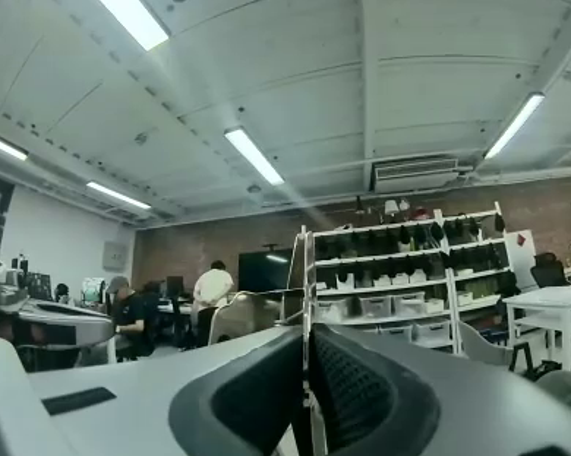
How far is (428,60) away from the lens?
1.367 metres

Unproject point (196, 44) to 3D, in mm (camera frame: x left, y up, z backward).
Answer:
(730, 1401, -1366)

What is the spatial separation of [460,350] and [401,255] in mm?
1515

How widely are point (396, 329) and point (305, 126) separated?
2.773 m

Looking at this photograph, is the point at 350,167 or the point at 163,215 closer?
the point at 350,167

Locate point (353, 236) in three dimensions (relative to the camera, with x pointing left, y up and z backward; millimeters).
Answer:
(-945, -118, -2974)

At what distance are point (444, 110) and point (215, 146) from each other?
2.818 meters

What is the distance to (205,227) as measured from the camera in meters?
4.569

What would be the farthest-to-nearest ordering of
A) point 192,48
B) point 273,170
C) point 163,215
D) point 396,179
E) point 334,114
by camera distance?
1. point 163,215
2. point 396,179
3. point 273,170
4. point 334,114
5. point 192,48

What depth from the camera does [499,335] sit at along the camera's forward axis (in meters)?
1.476

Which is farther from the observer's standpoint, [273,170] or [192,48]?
[273,170]

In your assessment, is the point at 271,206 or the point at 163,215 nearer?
the point at 271,206

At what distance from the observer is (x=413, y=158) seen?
107.46 inches

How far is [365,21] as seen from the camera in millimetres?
1022

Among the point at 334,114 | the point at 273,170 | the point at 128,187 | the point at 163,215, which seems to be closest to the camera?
the point at 334,114

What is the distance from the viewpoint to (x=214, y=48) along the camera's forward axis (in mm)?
1420

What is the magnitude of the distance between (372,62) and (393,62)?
0.329 m

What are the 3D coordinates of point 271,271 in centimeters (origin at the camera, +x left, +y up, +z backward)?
(22.7, -69.0, -351.6)

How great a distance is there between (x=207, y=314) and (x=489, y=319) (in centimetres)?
386.5

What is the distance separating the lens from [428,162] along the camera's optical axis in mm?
2662

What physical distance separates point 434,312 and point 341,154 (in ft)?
8.150

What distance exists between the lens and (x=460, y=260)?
2.429 metres

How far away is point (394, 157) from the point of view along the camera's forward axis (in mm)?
2596
